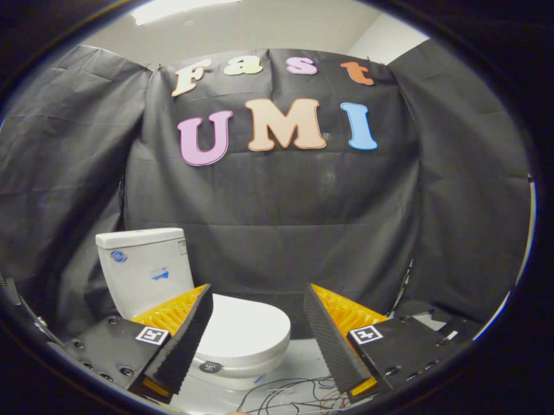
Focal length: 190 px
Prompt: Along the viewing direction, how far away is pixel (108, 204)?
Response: Somewhere near 26.9 inches.

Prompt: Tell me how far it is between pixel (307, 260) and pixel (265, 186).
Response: About 16.6 inches.

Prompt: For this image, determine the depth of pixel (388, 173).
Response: It's about 31.7 inches away.

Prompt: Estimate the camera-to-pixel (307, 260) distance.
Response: Close to 32.0 inches.

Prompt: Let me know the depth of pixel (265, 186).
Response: That's 31.6 inches.

